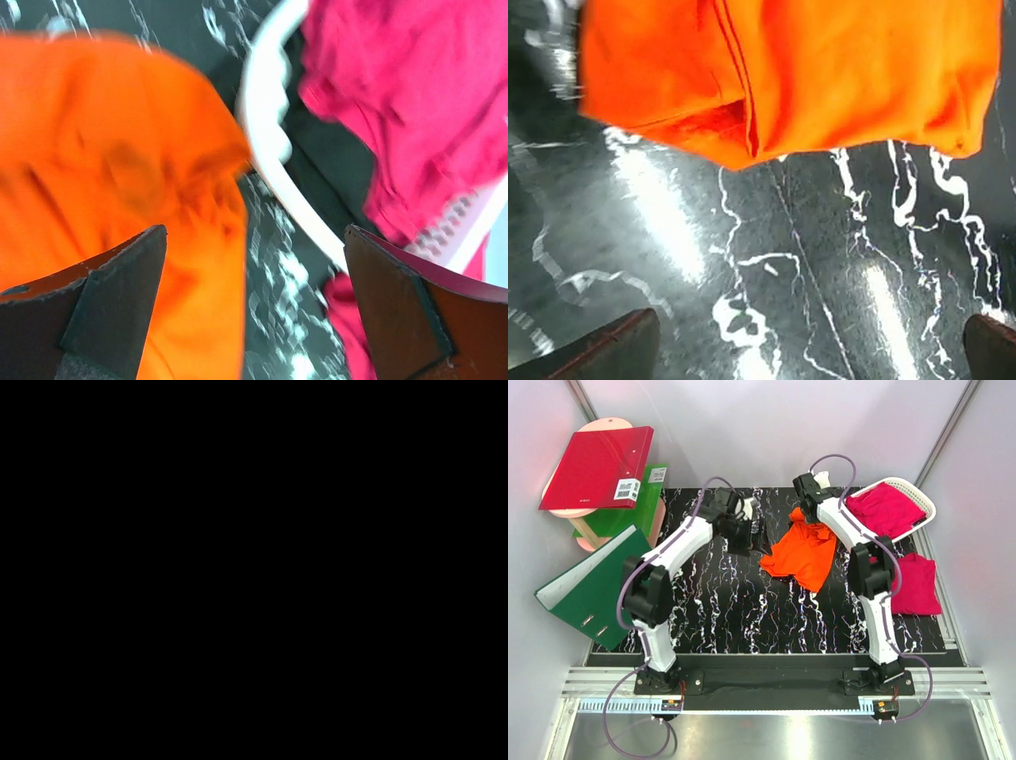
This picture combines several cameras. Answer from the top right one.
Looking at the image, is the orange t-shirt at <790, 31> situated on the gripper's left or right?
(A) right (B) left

(B) left

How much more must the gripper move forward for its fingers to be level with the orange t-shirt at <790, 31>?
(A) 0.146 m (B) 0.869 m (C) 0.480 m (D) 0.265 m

(A) 0.146 m

